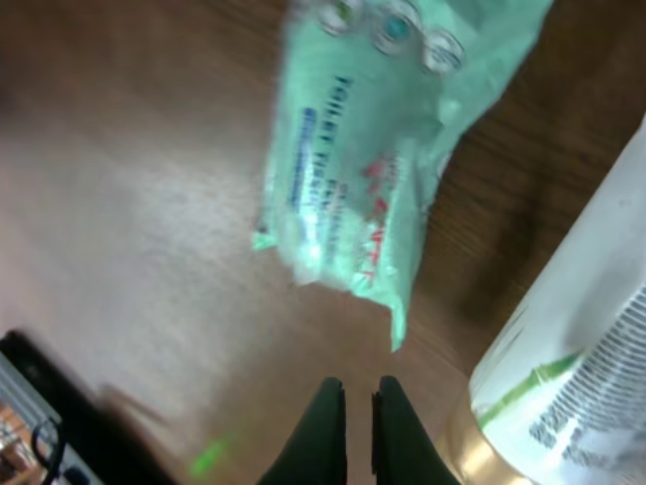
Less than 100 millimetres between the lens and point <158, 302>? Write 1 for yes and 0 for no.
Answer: 0
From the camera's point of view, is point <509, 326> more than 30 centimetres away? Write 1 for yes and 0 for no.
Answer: 0
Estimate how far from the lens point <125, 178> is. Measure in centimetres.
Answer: 25.0 centimetres
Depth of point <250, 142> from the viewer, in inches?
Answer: 7.7 inches
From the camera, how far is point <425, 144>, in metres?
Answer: 0.122 metres
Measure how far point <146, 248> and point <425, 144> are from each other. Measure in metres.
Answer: 0.193 metres
